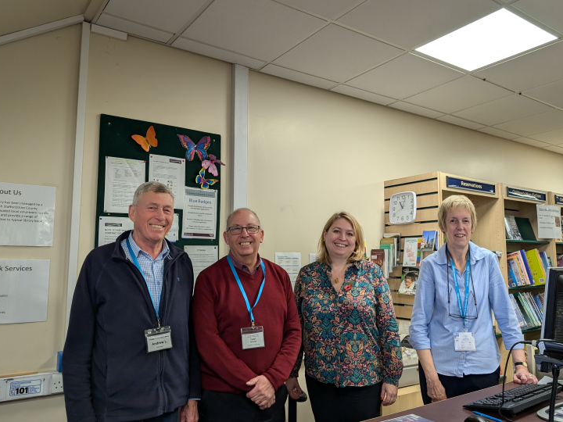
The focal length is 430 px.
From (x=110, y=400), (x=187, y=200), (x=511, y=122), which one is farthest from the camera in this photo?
(x=511, y=122)

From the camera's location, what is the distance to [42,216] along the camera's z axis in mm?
2413

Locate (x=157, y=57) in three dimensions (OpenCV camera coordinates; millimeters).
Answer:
(-823, -1021, 2881)

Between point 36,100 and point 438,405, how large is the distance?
2561 millimetres

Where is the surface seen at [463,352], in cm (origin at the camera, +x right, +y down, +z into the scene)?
(88, 69, 208)

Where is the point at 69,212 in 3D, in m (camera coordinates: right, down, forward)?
(-1.21, 0.01, 2.50)

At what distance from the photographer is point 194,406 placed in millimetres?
1875

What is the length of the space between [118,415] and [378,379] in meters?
1.19

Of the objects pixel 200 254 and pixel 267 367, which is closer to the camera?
pixel 267 367

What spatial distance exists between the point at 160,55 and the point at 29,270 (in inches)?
61.7

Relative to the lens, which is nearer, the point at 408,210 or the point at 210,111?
the point at 210,111

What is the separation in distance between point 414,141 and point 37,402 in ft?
12.2

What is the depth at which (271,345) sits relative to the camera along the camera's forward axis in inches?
78.4

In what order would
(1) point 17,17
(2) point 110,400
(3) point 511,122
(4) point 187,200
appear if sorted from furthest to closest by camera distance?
(3) point 511,122, (4) point 187,200, (1) point 17,17, (2) point 110,400

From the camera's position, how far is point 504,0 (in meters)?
2.39

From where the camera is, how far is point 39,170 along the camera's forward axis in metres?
2.43

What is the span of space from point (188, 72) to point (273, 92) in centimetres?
70

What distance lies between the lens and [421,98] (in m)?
3.86

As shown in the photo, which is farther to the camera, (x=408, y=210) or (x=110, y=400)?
(x=408, y=210)

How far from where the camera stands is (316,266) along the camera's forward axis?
7.69ft

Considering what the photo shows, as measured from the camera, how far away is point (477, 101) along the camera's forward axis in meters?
3.91

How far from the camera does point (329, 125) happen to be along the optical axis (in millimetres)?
3687

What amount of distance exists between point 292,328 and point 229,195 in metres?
1.27
